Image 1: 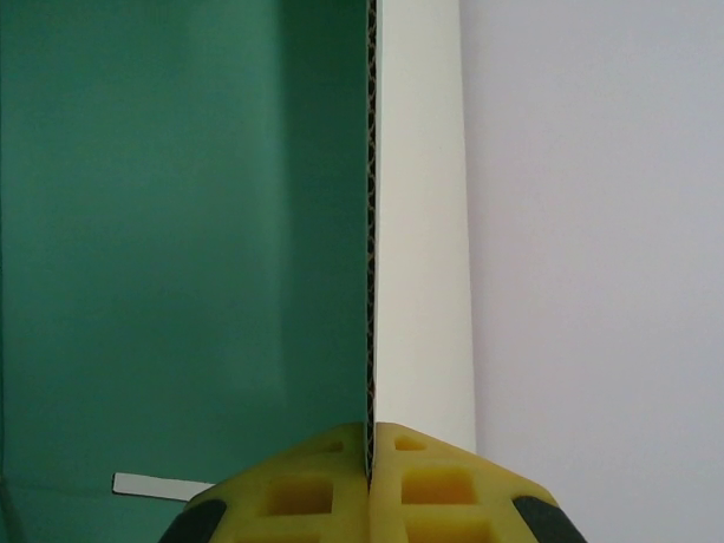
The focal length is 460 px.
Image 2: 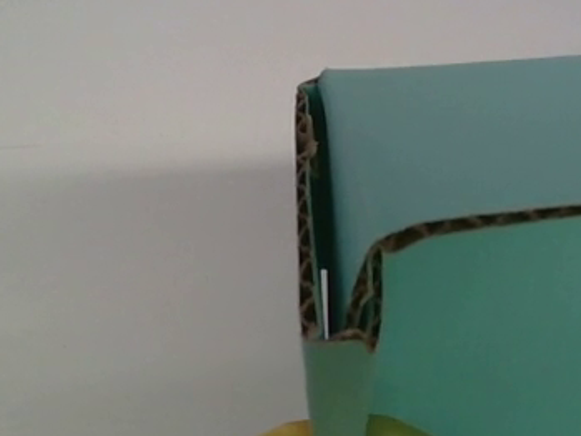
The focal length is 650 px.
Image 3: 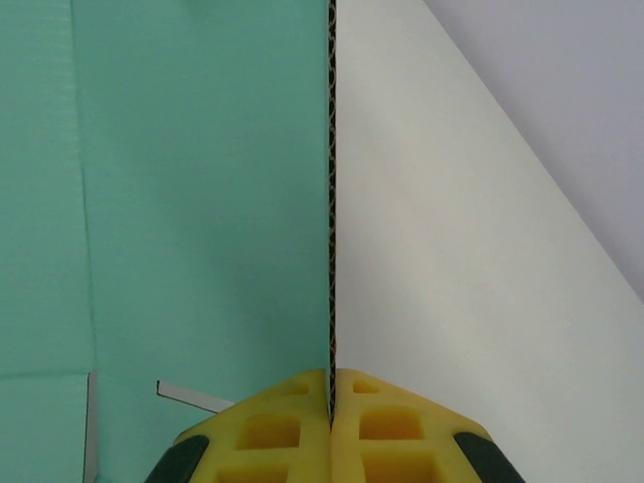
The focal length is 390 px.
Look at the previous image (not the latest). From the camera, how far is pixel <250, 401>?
About 8.6 inches from the camera.

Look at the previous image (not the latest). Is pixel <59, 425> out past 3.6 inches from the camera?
Yep

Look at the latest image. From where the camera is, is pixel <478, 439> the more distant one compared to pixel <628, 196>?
Nope

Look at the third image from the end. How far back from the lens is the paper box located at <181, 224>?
It's roughly 4.6 inches from the lens.

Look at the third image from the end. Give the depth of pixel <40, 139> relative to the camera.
It's about 4.6 inches away.

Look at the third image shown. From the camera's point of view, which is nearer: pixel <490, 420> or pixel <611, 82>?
Pixel <490, 420> is the nearer one.

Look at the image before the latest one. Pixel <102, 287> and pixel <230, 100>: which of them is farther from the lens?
Pixel <230, 100>, by depth.

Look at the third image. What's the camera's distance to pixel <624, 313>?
I'd estimate 16.6 inches.

